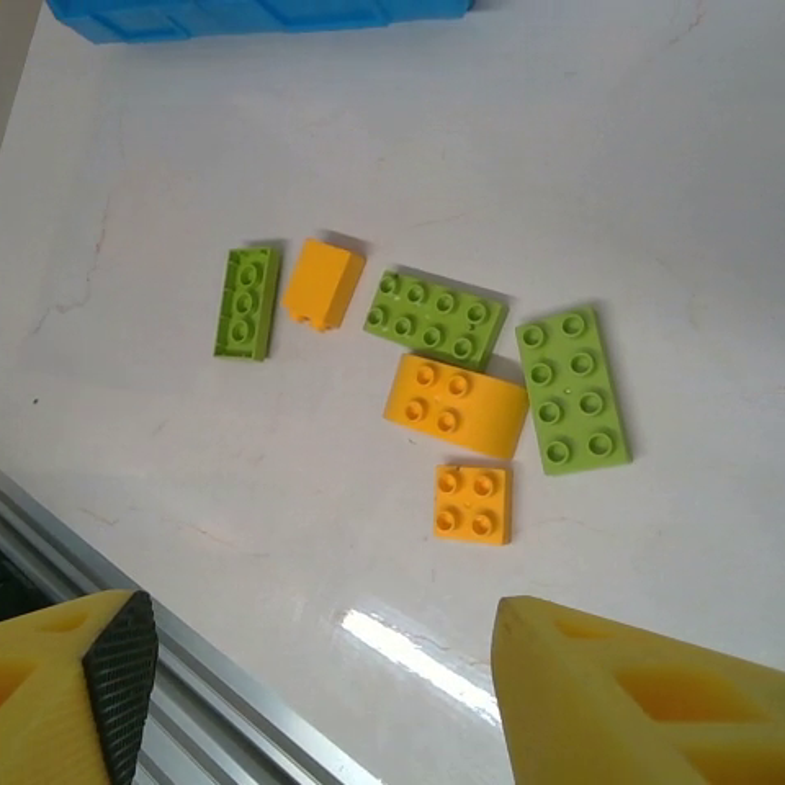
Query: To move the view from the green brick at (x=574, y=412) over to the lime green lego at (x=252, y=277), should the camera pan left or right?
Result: Left
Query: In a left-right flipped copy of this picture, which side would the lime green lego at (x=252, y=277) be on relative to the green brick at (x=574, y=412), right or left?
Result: Right
